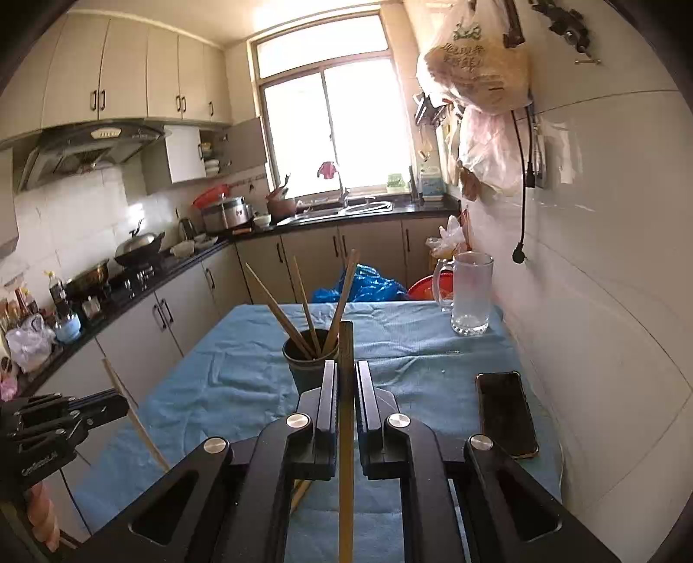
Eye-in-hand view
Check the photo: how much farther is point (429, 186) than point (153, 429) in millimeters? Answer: 1305
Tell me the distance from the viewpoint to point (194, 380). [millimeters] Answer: 472
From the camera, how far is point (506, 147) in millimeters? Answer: 483
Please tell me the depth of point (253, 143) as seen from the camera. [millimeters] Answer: 1840
